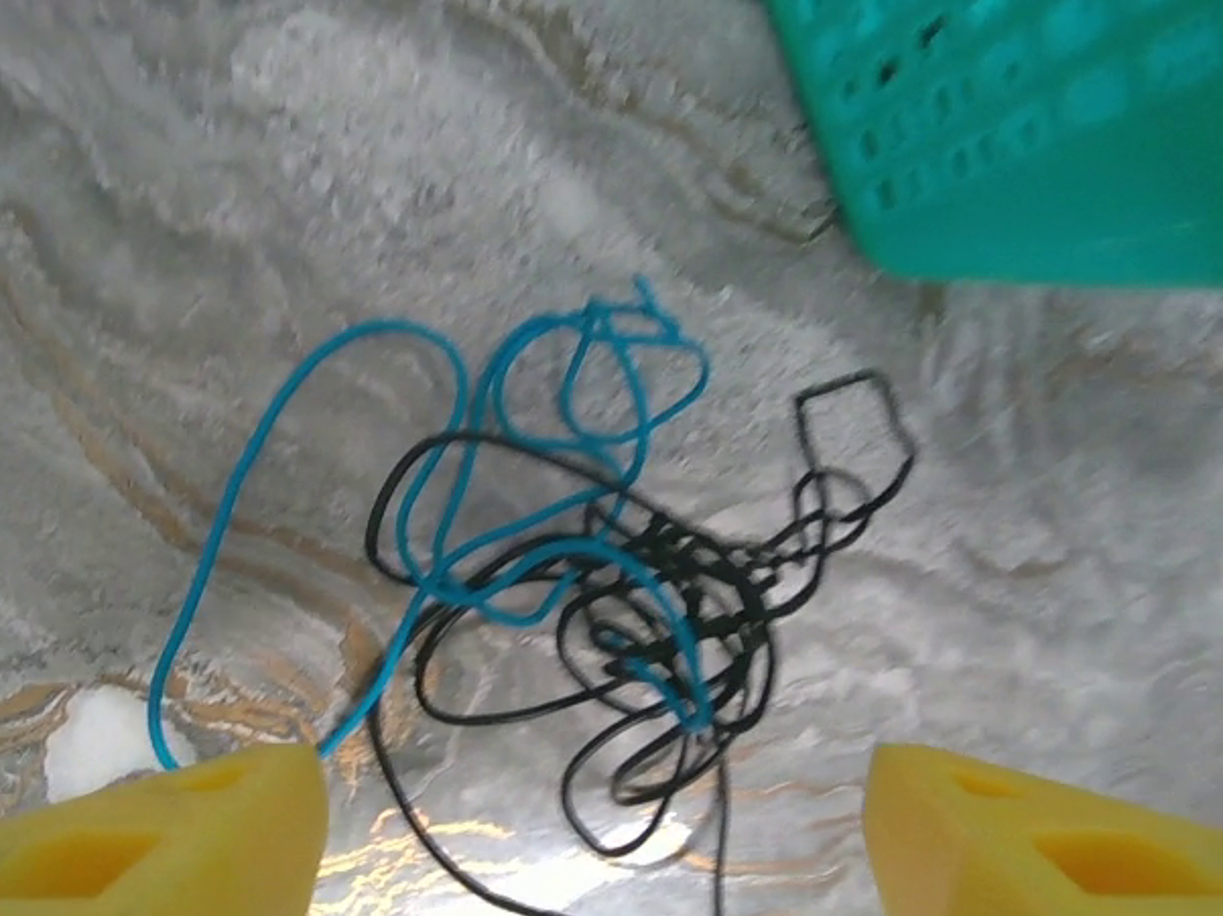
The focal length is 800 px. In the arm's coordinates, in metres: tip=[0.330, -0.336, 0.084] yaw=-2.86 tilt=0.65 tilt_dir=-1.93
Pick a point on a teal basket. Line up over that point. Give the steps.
Teal basket: at (1008, 141)
Where the gripper would land: (457, 691)
Gap right in the image ≈ 0.075 m
Gap up in the image ≈ 0.094 m
Image right, in the arm's axes = (cos(yaw), sin(yaw)) = (cos(-2.86), sin(-2.86)) = (-0.961, -0.278)
Image up, in the arm's axes = (-sin(yaw), cos(yaw)) = (0.278, -0.961)
Move = gap right × image right + gap up × image up = 0.075 × (-0.961, -0.278) + 0.094 × (0.278, -0.961) = (-0.046, -0.111) m
Target = tip + move = (0.330, -0.336) + (-0.046, -0.111) = (0.284, -0.447) m
Length of the move = √((-0.046)² + (-0.111)²) = 0.120 m
Lined up to begin with (within 0.02 m)? 0.120 ≥ 0.02, so no
